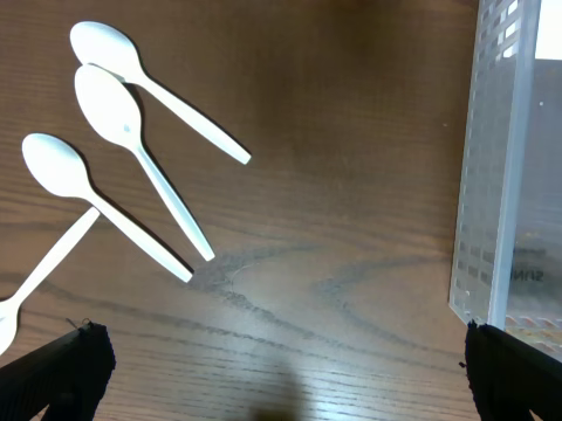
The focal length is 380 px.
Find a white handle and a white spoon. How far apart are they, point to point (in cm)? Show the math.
White handle: at (131, 229), depth ≈ 29.1 cm
White spoon: at (53, 159), depth ≈ 28.9 cm
Offset in the image plane ≈ 8.1 cm
Depth offset = 29.1 - 28.9 = 0.2 cm
Straight-line distance = √(offset in the image plane² + depth offset²) = √(8.1² + 0.2²) = 8.1 cm
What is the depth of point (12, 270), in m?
0.298
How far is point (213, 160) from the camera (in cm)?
28.8
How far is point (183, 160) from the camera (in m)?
0.289
